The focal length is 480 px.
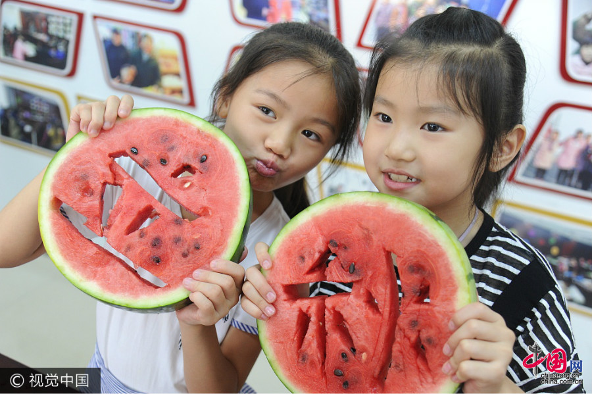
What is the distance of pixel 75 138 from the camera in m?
1.13

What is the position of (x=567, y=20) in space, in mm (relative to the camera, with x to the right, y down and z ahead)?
(1051, -684, 1860)

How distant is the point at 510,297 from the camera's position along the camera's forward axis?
113cm

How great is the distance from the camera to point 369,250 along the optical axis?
1.01m

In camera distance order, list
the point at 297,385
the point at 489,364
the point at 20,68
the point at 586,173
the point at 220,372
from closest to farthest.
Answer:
the point at 489,364
the point at 297,385
the point at 220,372
the point at 586,173
the point at 20,68

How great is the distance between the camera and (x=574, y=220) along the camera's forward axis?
211 cm

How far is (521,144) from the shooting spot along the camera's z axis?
119 centimetres

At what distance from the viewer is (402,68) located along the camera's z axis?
1.08 meters

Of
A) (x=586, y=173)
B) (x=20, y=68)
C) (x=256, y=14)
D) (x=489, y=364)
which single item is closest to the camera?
(x=489, y=364)

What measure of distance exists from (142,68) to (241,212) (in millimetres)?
2104

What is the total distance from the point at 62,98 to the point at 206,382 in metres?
2.55

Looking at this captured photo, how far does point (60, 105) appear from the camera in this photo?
317 cm

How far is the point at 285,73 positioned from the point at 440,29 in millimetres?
397

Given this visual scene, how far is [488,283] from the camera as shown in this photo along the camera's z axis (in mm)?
1164

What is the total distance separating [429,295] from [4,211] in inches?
43.4

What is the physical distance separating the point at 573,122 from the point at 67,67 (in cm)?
286

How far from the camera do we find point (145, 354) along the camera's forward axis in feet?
4.56

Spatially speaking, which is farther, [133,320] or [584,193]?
[584,193]

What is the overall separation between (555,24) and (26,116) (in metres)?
3.22

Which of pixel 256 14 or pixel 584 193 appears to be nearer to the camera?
pixel 584 193

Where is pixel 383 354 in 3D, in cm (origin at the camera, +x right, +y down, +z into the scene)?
(18, 32, 99)

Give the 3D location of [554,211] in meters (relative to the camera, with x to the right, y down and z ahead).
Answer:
(1.15, 0.06, 2.15)

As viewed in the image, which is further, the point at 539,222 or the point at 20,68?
the point at 20,68
